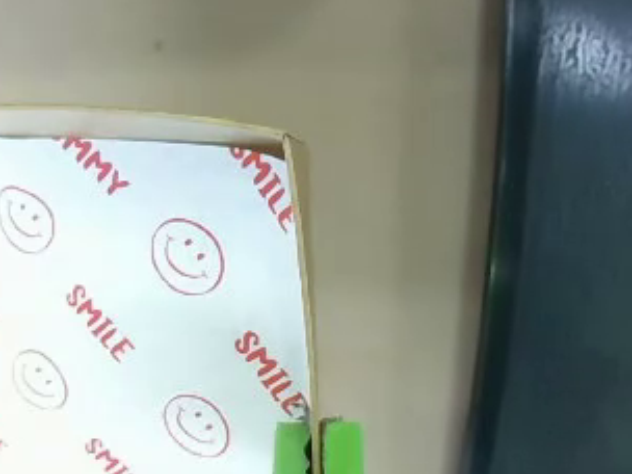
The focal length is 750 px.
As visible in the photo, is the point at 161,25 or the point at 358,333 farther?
the point at 358,333

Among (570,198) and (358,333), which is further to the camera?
(358,333)

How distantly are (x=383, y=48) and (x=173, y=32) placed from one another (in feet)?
0.301

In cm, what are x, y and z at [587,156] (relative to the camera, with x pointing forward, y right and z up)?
(31.5, 11.9, 3.6)

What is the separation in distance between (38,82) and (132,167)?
21.3 centimetres

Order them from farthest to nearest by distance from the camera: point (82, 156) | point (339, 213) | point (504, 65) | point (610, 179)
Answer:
point (339, 213)
point (610, 179)
point (504, 65)
point (82, 156)

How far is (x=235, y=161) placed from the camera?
0.484ft

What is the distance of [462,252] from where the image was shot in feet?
1.130

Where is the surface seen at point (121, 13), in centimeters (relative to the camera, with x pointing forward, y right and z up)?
(31.9, -8.6, 10.0)

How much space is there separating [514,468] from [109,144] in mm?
307

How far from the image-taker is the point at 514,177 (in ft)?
1.050

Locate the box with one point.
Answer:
(63, 352)

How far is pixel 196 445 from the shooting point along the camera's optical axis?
171 mm

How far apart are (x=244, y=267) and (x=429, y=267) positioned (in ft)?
0.677

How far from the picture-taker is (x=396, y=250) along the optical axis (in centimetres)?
34.8

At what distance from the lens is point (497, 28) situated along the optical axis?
0.998ft

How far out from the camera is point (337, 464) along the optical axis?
0.130 m

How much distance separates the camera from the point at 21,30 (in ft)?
1.069
